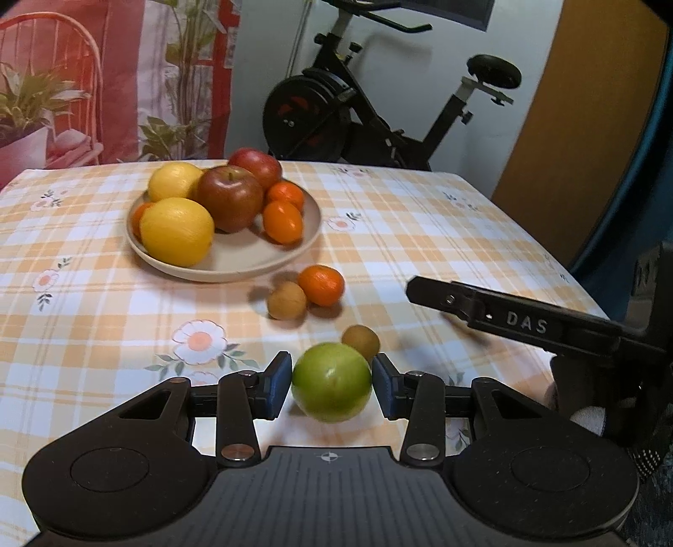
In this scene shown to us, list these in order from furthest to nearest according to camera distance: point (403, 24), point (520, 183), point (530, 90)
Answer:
point (403, 24), point (530, 90), point (520, 183)

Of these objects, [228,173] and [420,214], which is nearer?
[228,173]

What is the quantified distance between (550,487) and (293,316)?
20.1 cm

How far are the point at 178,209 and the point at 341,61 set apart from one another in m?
1.192

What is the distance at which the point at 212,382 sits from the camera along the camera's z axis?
186mm

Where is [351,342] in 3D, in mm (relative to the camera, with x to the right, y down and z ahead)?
(15, 38, 210)

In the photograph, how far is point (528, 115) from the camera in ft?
1.985

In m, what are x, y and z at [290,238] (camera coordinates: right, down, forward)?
(-0.036, -0.043, 0.288)

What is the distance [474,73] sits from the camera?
80.2 centimetres

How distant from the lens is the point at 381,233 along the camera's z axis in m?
0.357

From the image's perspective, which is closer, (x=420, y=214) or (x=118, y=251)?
(x=118, y=251)

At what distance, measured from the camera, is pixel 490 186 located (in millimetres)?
1260

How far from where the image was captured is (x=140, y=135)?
0.636m

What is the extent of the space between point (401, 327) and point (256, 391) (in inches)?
6.91

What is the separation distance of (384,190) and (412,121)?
3.538 feet

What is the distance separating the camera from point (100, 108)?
0.476m

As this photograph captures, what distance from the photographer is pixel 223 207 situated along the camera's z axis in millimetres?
260

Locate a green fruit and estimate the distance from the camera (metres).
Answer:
(332, 382), 0.132 metres
